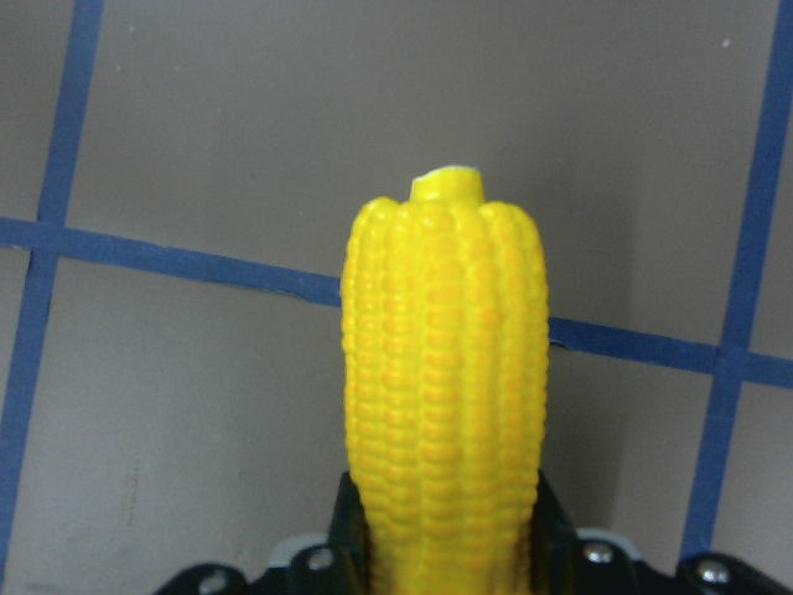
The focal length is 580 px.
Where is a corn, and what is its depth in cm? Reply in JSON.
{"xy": [444, 290], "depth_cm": 12.6}
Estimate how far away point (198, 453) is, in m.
0.19
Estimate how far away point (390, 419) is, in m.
0.13
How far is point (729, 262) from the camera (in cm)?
19.1
